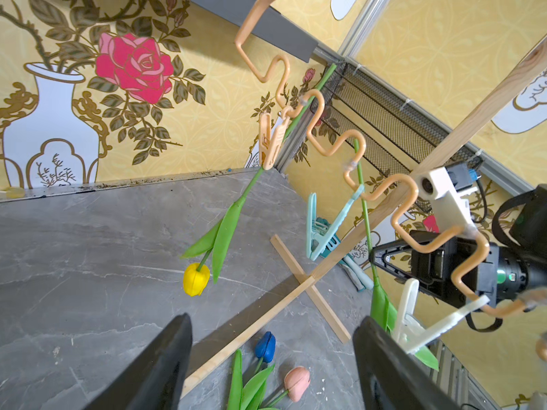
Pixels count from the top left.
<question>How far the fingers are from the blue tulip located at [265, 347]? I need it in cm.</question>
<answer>about 33.9 centimeters</answer>
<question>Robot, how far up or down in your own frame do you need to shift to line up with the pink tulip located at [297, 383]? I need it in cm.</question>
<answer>down: 32.8 centimeters</answer>
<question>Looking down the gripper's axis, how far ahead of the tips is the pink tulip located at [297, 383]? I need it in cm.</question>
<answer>about 14.1 centimeters</answer>
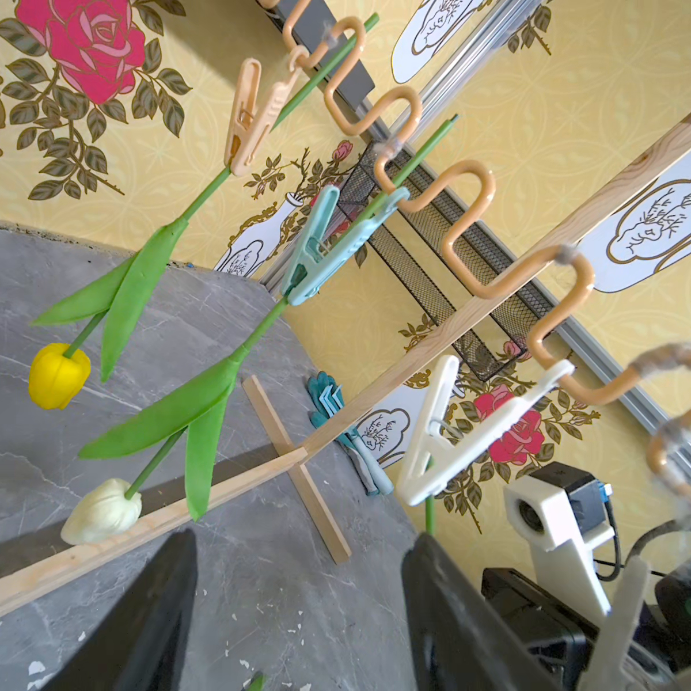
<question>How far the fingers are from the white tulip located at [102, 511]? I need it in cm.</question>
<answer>about 19.9 centimeters</answer>
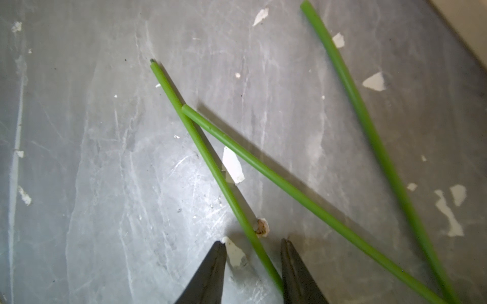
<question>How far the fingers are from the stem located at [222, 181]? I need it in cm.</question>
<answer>about 3.9 centimeters</answer>
